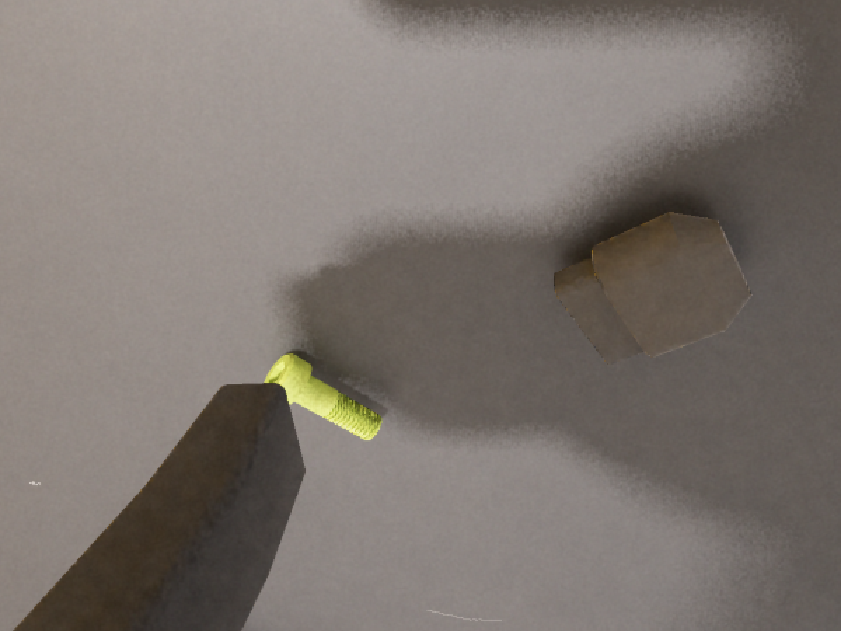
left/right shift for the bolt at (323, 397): Left: 5 centimetres
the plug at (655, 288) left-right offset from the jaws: Right: 1 centimetre
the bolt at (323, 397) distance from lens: 13 centimetres
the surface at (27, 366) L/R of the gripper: Left
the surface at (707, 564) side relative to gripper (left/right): Right
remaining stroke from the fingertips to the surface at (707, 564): 6 centimetres
